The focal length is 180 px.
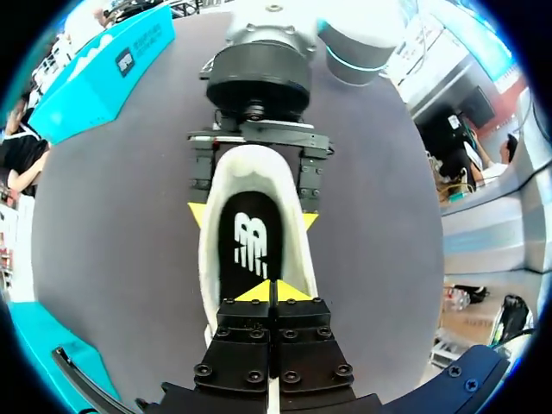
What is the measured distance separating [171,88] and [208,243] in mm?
300

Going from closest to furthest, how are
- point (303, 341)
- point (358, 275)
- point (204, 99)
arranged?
point (303, 341) < point (358, 275) < point (204, 99)

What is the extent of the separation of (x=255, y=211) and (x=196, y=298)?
0.402 ft

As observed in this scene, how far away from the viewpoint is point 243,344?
0.199 ft

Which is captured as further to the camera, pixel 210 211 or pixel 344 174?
pixel 344 174

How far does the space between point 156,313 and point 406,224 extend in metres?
0.377

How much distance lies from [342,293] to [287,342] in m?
0.167

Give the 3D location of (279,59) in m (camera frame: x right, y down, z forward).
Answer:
(0.003, -0.089, 0.080)

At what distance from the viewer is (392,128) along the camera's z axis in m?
0.283

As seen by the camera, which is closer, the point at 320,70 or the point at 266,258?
the point at 266,258

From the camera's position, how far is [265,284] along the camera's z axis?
0.349 feet

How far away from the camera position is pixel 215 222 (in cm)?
14.3

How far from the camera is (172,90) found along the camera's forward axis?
0.771 feet

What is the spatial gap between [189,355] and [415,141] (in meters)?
0.550

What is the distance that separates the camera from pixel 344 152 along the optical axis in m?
0.247

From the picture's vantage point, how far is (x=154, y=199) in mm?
193

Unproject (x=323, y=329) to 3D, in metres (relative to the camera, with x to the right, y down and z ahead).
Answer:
(0.022, 0.053, 0.067)

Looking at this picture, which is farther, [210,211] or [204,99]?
[204,99]

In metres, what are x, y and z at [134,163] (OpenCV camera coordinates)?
(-0.202, -0.068, 0.198)

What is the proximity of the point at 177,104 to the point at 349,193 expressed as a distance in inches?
11.79

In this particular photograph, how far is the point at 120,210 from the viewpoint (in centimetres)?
18.2

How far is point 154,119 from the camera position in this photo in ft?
0.714

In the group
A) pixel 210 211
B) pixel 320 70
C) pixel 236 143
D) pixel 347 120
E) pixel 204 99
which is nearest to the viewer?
pixel 210 211
